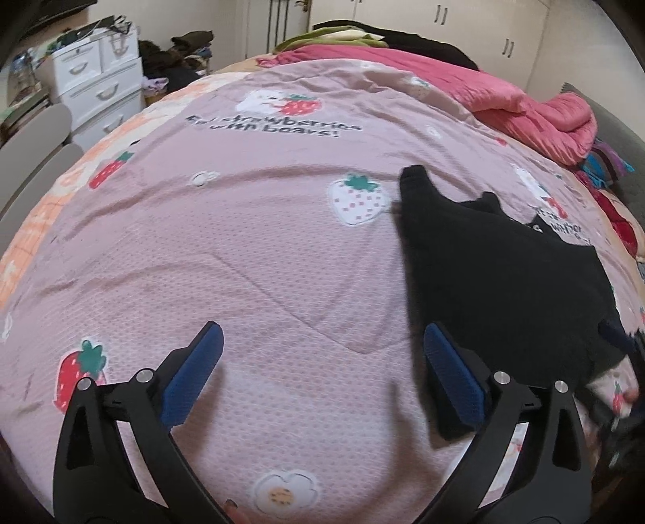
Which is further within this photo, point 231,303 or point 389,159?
point 389,159

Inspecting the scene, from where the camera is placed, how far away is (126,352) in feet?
0.38

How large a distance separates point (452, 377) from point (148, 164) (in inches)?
12.87

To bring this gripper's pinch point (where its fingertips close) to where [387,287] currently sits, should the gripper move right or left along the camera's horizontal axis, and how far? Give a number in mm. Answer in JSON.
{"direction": "right", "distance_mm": 47}

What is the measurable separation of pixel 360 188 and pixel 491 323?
17.3 centimetres

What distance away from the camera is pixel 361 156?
28.0cm

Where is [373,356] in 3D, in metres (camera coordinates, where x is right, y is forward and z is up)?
(0.031, 0.141, -0.061)

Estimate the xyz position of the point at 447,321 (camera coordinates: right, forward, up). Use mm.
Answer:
(84, 148, -43)

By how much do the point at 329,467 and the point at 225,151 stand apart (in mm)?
299

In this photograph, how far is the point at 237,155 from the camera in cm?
24.6

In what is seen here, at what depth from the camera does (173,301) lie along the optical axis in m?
0.14

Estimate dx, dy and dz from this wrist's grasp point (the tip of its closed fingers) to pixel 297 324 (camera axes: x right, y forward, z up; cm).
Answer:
(-1.5, 1.9, -0.7)

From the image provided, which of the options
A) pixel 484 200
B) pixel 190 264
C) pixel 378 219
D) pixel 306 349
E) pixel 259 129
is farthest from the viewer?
pixel 259 129

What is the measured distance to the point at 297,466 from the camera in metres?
0.09

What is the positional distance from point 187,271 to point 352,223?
0.450ft

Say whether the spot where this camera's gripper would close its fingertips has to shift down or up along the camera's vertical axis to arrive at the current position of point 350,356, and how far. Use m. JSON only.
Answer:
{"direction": "down", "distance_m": 0.025}

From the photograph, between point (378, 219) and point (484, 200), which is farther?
point (484, 200)

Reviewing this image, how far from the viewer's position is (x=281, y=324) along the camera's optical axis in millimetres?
148

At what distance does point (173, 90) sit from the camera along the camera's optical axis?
985 millimetres

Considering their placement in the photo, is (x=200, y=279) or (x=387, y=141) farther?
(x=387, y=141)

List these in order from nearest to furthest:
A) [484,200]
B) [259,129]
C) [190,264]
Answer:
[190,264]
[484,200]
[259,129]

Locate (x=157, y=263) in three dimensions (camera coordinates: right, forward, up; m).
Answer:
(-0.125, 0.159, -0.005)

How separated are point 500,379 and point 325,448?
92 millimetres

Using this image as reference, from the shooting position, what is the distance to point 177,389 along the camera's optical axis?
6.5cm

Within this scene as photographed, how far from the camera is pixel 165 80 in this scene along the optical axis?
90.2 cm

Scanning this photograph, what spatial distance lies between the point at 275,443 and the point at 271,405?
0.02 meters

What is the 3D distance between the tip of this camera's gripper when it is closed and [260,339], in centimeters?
4.1
